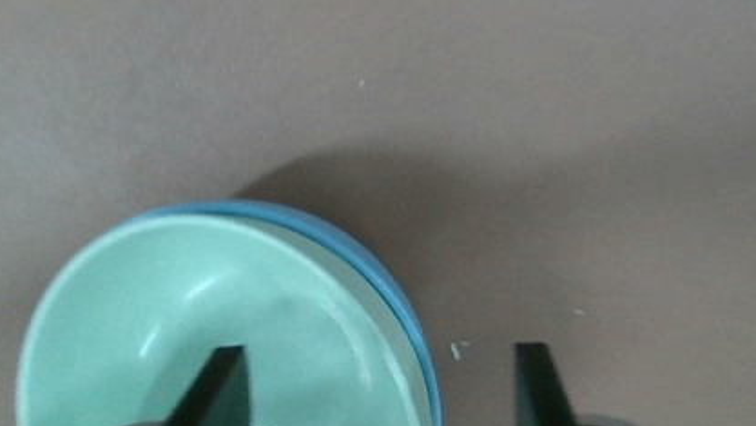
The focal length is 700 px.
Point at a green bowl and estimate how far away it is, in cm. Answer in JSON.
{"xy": [165, 289], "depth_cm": 22.6}
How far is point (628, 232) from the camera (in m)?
0.244
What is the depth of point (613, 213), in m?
0.244
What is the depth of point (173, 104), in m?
0.256
